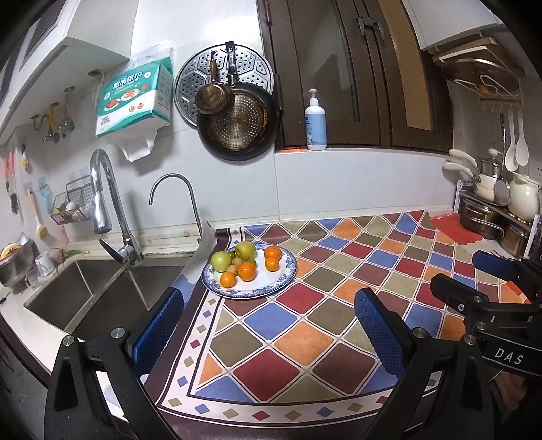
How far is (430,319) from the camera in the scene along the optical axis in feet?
0.855

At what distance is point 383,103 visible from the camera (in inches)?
21.23

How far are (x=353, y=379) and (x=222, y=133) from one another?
589 mm

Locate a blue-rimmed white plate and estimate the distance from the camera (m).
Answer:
(271,288), 0.400 m

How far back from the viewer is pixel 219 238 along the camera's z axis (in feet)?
2.087

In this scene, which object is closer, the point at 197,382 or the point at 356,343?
the point at 197,382

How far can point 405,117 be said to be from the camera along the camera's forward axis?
21.60 inches

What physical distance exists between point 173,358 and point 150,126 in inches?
21.64

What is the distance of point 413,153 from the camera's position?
562 mm

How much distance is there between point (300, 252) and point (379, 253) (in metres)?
0.210

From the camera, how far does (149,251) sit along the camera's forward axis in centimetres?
63.6

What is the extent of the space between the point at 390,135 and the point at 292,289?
614mm

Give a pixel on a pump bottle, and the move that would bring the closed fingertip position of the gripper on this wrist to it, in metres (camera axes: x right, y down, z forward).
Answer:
(315, 125), offset (0.135, -0.333, 0.403)

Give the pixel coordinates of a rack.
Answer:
[532,231]

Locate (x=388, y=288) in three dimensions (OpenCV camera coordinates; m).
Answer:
(0.245, 0.119, 0.364)

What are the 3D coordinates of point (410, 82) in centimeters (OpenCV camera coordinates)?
(53.2, -55.4, 49.1)

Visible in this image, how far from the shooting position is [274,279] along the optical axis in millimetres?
440

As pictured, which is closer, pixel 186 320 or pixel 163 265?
pixel 186 320

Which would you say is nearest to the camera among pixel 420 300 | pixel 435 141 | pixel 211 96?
pixel 420 300

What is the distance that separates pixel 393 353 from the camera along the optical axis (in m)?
0.063

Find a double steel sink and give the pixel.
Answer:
[88, 298]
